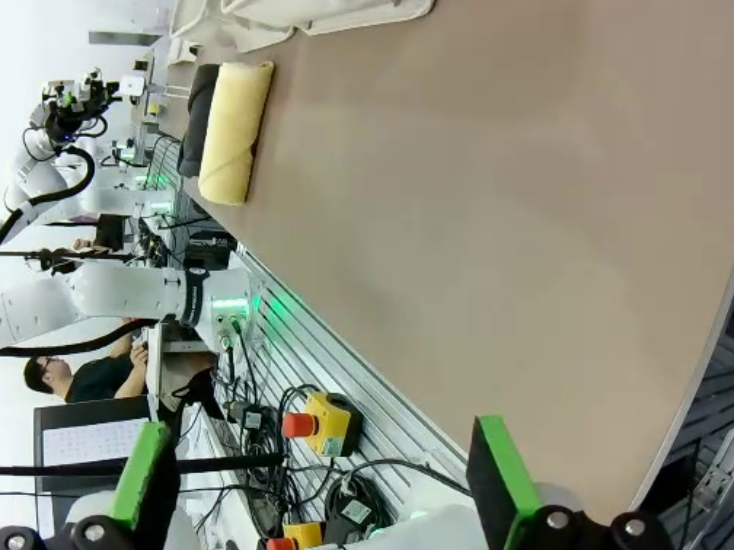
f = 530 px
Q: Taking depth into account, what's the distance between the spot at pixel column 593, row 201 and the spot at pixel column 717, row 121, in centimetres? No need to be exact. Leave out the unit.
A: 9
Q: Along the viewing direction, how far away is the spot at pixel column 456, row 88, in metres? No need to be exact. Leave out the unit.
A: 0.39
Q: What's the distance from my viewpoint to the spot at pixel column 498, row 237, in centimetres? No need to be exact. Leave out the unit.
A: 35
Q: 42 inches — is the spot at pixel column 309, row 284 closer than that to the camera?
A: yes
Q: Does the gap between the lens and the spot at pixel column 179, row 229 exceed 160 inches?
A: no
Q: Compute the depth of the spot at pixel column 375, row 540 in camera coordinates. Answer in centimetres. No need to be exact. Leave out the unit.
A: 50
